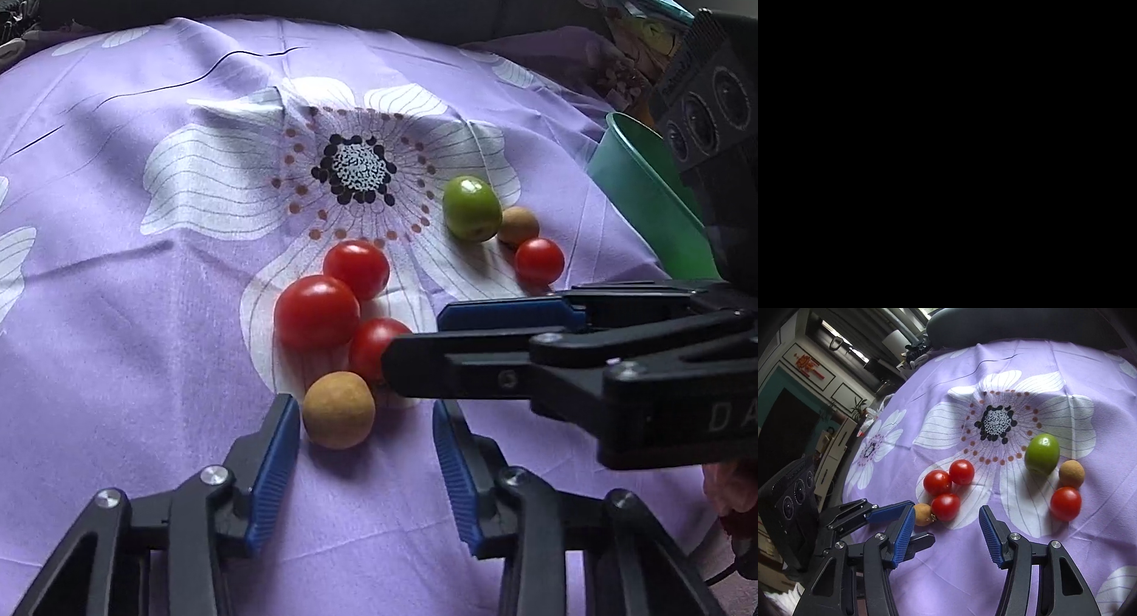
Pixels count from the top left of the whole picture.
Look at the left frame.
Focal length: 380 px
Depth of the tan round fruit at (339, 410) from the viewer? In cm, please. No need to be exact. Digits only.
11
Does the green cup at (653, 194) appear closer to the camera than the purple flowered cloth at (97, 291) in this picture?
no
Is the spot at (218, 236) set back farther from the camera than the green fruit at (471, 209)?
no
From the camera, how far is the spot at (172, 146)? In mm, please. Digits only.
148
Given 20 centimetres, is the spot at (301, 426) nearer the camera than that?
yes
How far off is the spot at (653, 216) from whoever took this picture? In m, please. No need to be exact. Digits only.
0.20
